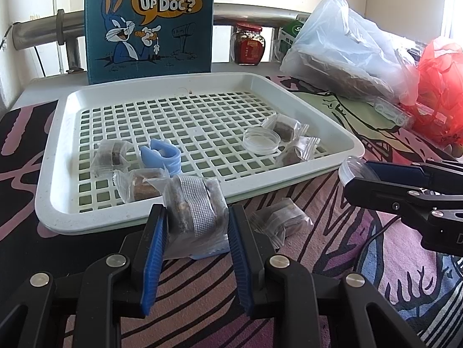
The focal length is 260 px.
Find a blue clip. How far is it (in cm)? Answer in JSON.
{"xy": [161, 154], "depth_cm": 22.6}
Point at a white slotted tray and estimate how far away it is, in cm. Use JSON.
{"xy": [76, 217], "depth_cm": 14.7}
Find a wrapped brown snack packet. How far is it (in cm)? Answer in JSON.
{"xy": [193, 214], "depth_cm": 10.5}
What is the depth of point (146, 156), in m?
0.219
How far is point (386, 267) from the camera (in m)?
0.147
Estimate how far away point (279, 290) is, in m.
0.066
